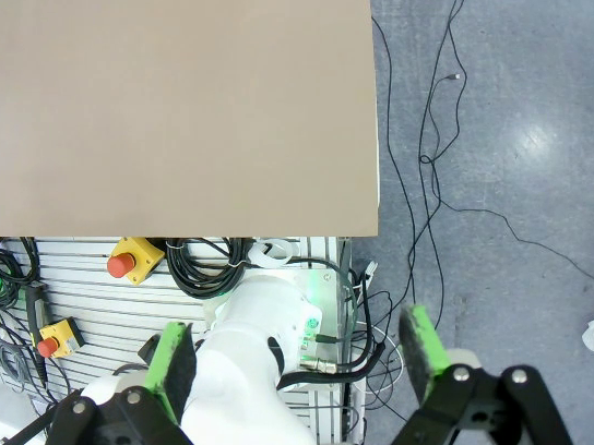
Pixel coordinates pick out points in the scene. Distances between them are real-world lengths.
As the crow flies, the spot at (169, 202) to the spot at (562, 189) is 53 in.
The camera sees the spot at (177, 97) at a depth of 19 in.
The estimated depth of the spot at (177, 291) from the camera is 28 in.
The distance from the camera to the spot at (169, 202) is 20 in.
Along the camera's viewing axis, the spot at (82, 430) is 3 in out.
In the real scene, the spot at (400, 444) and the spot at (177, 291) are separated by 27 in, point to point.
